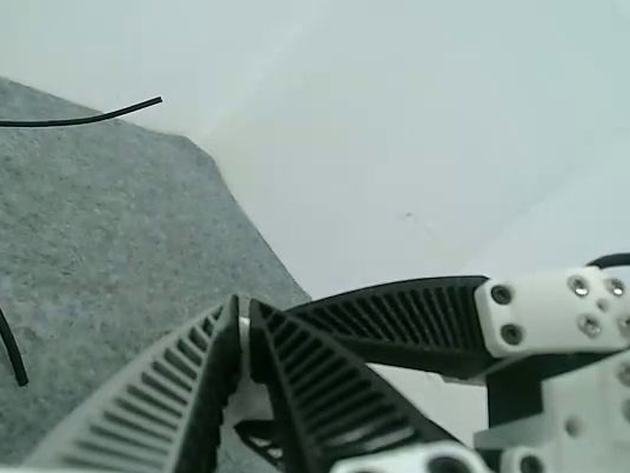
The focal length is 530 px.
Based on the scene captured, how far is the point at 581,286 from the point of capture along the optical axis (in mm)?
147

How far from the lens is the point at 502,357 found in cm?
13.9

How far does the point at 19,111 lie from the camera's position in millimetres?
314

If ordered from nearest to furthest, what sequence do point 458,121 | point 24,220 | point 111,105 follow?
point 24,220
point 111,105
point 458,121

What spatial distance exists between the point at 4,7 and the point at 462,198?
0.43 meters

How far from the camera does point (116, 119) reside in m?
0.40

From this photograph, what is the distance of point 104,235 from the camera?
329 mm

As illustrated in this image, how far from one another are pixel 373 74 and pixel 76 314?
1.334ft

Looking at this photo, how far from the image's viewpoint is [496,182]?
54.4 cm

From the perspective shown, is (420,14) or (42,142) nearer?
(42,142)

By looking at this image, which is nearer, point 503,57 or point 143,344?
point 143,344

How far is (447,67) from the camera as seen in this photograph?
54.6 cm

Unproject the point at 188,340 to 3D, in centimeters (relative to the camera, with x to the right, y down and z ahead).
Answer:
(-2.5, 2.0, 10.4)

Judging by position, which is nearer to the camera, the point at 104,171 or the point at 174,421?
the point at 174,421

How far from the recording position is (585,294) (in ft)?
0.48

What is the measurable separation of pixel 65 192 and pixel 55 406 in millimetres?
129

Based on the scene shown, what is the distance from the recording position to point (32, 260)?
0.28m

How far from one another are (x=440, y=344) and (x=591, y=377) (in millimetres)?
35

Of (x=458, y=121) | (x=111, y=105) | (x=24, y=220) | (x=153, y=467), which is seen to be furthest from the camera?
(x=458, y=121)

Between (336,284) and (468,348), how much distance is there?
1.584 feet

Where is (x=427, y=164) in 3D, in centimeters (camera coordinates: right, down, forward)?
(11.7, -7.6, 56.4)

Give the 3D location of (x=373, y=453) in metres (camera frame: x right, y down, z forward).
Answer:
(0.008, 0.030, 0.077)

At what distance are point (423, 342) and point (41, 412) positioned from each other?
0.20m
